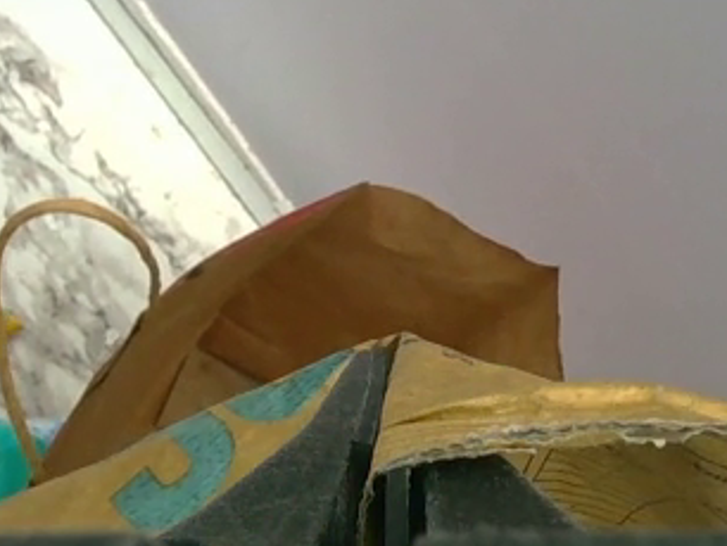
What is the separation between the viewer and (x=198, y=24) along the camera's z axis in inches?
28.13

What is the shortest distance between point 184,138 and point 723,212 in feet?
1.29

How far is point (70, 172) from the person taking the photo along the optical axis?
649mm

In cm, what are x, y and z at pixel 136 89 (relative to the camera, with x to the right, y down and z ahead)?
(-16.6, -13.6, 70.2)

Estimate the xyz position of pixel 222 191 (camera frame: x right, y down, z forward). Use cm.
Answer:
(-10.4, -6.1, 70.7)

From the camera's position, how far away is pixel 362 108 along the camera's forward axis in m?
0.65

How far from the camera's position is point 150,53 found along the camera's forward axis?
28.44 inches

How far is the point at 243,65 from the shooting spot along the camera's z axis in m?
0.70

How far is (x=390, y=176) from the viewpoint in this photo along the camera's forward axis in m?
0.66

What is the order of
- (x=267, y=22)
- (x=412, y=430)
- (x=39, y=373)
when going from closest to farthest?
(x=412, y=430) < (x=39, y=373) < (x=267, y=22)

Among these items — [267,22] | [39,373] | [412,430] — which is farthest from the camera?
[267,22]

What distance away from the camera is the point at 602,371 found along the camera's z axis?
2.027ft

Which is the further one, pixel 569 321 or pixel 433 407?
pixel 569 321

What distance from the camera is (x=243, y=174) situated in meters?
0.72

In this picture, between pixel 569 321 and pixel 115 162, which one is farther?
pixel 115 162

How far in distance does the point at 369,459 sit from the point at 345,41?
55.6 centimetres

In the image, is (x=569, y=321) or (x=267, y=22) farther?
(x=267, y=22)

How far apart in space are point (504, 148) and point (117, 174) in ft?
0.90

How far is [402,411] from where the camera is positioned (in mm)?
113

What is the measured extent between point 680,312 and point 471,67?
0.20 metres

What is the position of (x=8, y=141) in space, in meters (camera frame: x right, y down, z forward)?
(-0.234, -0.087, 0.635)

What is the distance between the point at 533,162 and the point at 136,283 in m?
0.28

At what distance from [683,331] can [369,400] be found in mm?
485
